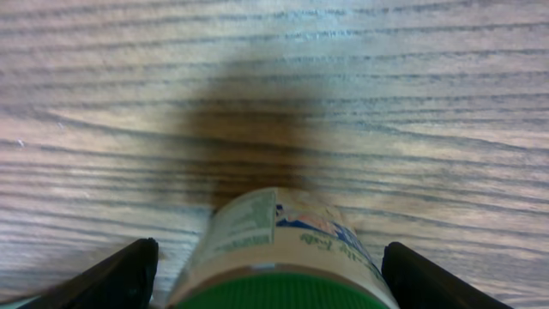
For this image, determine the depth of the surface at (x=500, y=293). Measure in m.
0.121

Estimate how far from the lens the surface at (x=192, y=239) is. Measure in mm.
120

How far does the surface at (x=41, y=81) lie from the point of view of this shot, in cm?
11.0

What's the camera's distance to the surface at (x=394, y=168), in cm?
11.3

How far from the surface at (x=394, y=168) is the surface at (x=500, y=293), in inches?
3.0

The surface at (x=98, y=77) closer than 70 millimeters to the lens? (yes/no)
No.

